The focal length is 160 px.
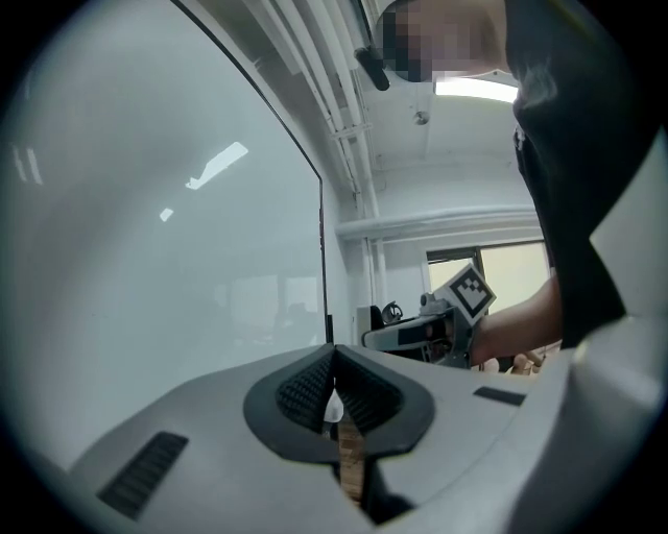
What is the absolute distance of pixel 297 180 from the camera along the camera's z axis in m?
0.455

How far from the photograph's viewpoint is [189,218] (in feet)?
0.514

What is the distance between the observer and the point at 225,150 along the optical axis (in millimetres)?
204

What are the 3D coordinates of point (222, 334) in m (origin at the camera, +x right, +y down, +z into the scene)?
(-0.157, 0.095, 0.188)

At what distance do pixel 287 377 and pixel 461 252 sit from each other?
2856 mm

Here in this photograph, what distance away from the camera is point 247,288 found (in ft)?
0.812

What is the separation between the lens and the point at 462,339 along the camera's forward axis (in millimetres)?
151

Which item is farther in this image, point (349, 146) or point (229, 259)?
point (349, 146)

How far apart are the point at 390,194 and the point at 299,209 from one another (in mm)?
2147

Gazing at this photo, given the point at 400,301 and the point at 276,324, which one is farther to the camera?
the point at 400,301

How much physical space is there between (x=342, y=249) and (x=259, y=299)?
1978mm

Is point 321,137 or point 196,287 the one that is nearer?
point 196,287

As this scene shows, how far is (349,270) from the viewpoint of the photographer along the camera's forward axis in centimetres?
235.7

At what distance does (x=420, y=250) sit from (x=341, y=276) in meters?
1.200

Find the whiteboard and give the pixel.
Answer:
(157, 262)

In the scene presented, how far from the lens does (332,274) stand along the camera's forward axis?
170.5 centimetres

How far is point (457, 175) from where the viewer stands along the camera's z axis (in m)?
1.905

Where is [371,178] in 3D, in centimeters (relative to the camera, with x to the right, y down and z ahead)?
(50.5, -120.1, 192.9)
